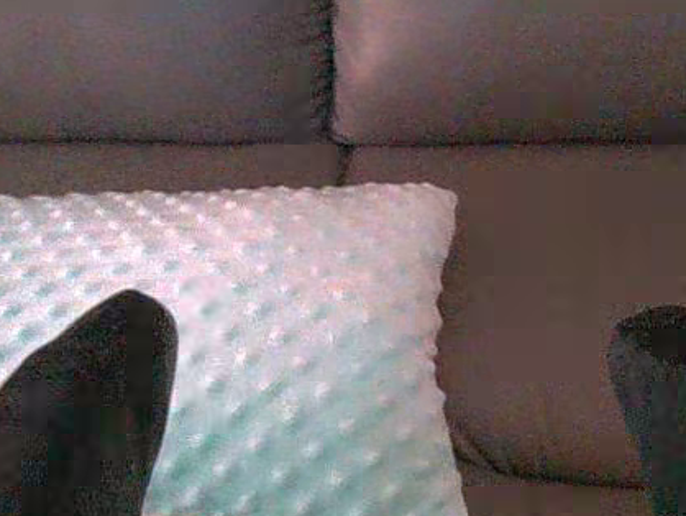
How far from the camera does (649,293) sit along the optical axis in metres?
0.47

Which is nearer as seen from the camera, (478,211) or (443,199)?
(443,199)

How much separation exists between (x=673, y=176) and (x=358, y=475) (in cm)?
39.7

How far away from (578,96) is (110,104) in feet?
1.36

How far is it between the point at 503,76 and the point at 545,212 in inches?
4.88

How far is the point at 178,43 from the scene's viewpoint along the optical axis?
593 millimetres

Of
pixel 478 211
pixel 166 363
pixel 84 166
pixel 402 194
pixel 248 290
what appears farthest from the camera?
pixel 84 166

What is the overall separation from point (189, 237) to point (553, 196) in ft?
1.01

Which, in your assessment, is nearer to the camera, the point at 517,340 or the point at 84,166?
the point at 517,340

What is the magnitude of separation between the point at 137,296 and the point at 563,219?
0.48 m

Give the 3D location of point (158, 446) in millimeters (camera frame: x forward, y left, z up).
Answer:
(92, 26, -27)

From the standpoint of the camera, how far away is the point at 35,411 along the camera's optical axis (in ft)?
0.21

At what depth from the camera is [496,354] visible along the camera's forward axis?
0.44 meters

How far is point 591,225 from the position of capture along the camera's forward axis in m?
0.52

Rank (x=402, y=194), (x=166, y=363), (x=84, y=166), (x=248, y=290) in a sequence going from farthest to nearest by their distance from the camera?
(x=84, y=166) → (x=402, y=194) → (x=248, y=290) → (x=166, y=363)

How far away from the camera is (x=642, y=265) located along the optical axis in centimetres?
48.9

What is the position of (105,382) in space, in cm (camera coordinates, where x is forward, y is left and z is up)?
(7.3, 2.6, -1.4)

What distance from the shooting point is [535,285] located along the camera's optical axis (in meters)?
0.48

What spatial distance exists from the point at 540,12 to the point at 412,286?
294 mm

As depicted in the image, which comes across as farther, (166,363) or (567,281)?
(567,281)

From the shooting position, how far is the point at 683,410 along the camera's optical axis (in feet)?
0.26

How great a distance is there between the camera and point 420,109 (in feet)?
1.96

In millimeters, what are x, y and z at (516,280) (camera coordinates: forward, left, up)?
(484, -126, -17)
